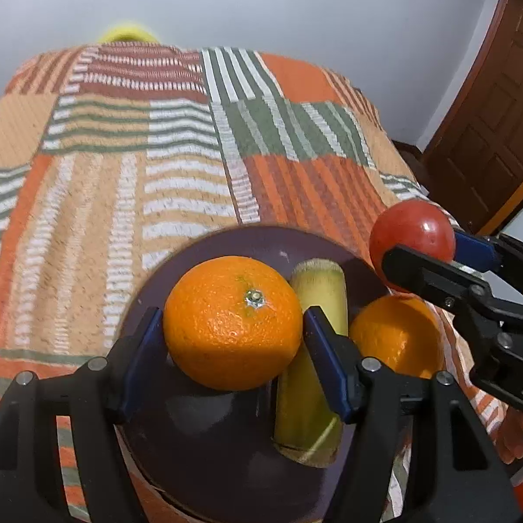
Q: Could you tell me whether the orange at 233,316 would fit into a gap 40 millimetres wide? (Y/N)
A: N.
